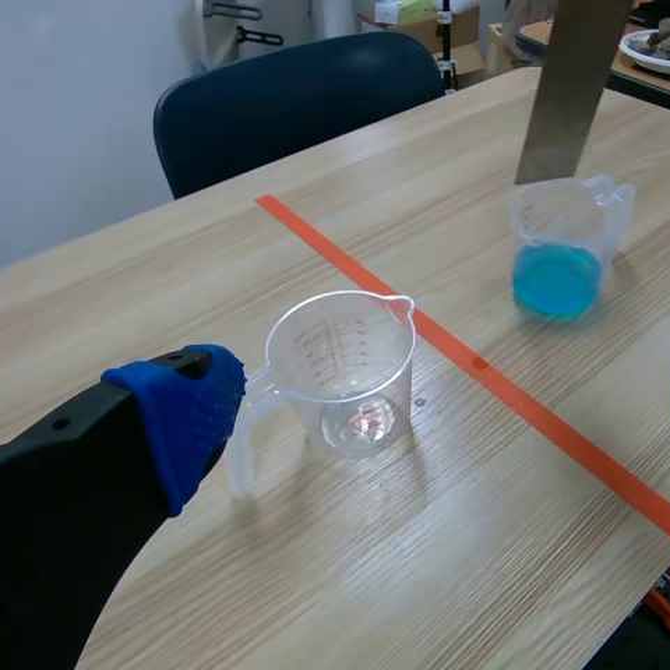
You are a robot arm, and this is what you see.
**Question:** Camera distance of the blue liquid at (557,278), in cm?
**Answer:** The camera is 44.3 cm from the blue liquid at (557,278).

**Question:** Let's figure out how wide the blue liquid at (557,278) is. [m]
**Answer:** 0.072 m, roughly.

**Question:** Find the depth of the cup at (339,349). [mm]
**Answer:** Around 393 mm.

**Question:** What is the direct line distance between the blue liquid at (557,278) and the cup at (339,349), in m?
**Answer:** They're about 0.184 m apart.

